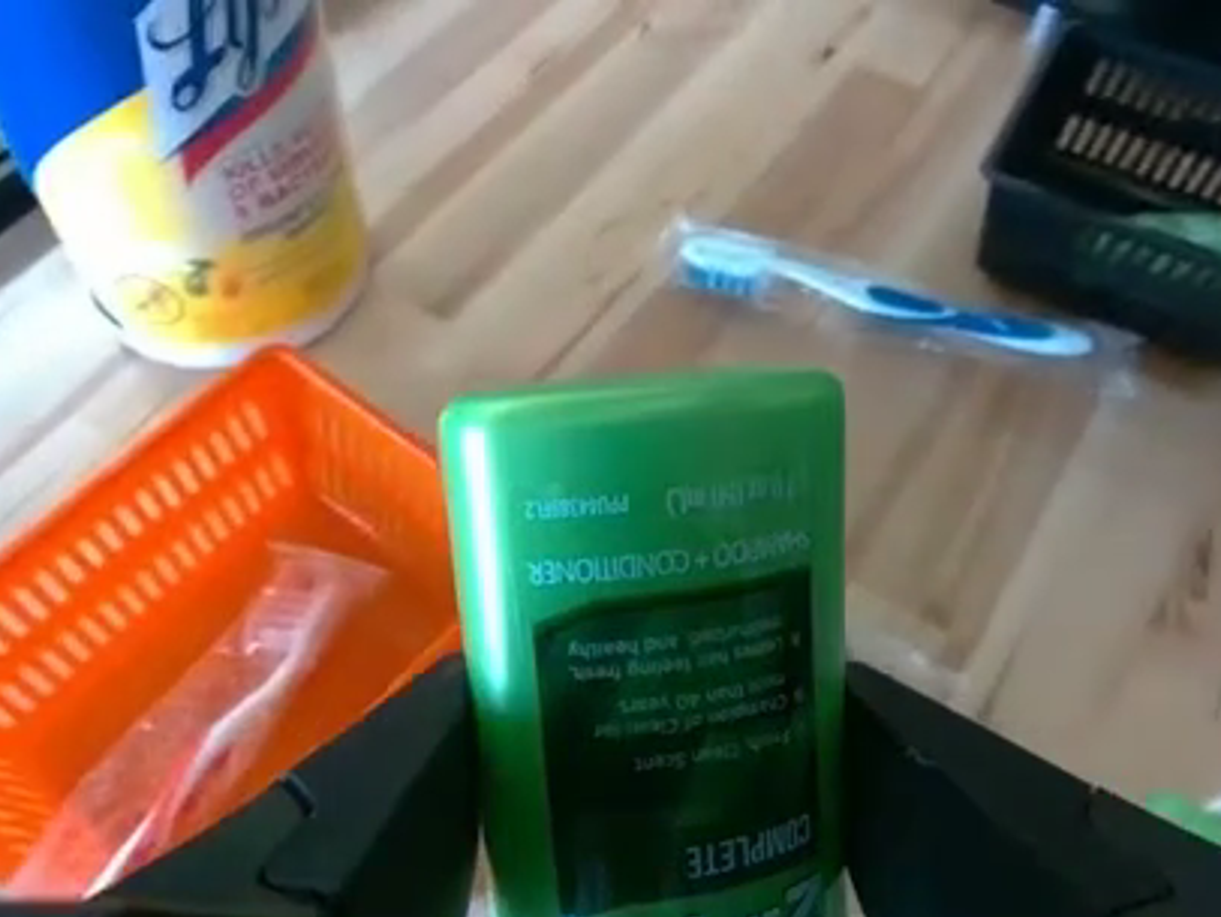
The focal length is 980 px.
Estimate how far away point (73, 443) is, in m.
0.348
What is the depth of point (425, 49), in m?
0.463
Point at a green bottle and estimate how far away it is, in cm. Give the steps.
Pixel: (654, 765)
Edges: (479, 728), (840, 725)
Size in the image = √((840 − 479)² + (728 − 725)²) = 361 px
Actual size ≈ 3.4 cm
Distance = focal length × actual size ÷ size in the image = 980 × 3.4 ÷ 361 = 9.2 cm
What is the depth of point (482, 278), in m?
0.390
